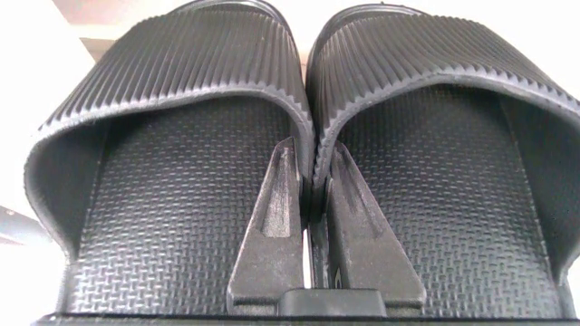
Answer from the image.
the point at <489, 14> observed depth (centimeters): 38
